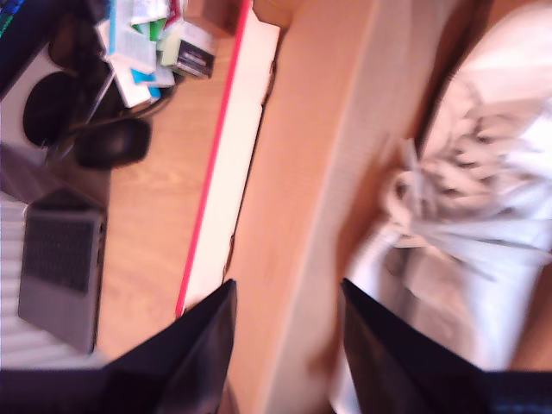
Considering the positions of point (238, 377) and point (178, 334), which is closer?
point (178, 334)

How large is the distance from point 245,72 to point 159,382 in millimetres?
359

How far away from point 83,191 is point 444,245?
1.928 ft

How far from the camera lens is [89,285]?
0.58 m

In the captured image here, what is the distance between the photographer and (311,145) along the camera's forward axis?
23.1 centimetres

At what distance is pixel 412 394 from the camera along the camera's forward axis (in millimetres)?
77

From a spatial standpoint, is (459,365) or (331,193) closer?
(459,365)

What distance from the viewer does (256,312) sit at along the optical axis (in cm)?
24.3

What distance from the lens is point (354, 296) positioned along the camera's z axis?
0.12 meters

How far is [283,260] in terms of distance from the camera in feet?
0.76

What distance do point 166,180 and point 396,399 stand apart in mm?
473

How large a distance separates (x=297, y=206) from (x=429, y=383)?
0.16 m

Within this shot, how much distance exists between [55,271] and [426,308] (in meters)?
0.61

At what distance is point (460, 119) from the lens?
0.720ft

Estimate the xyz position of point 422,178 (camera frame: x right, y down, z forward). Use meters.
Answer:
(0.075, -0.015, 0.208)

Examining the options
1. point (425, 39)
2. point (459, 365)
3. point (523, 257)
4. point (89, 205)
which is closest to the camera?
point (459, 365)

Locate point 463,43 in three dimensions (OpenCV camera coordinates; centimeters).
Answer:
(12.0, -10.7, 25.9)

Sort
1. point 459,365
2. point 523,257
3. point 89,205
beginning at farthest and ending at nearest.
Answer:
point 89,205 → point 523,257 → point 459,365

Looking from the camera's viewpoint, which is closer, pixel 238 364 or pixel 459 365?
pixel 459 365

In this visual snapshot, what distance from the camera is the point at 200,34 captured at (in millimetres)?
463

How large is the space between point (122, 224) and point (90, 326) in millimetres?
158

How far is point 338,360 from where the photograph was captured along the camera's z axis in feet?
0.88

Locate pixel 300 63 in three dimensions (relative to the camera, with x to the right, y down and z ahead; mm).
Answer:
(13, -98, 268)
